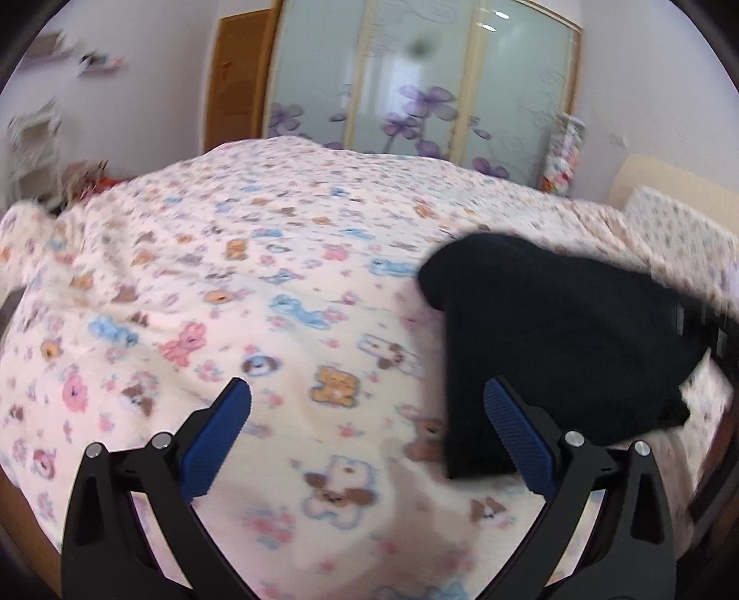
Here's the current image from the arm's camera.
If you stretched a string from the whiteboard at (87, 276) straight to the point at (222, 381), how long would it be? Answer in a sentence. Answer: No whiteboard in view, so I can't say.
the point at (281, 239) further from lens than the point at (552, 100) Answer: No
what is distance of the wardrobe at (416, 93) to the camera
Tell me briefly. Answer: Roughly 169.8 cm from the viewpoint.
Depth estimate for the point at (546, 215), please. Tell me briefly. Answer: About 83.5 cm from the camera.
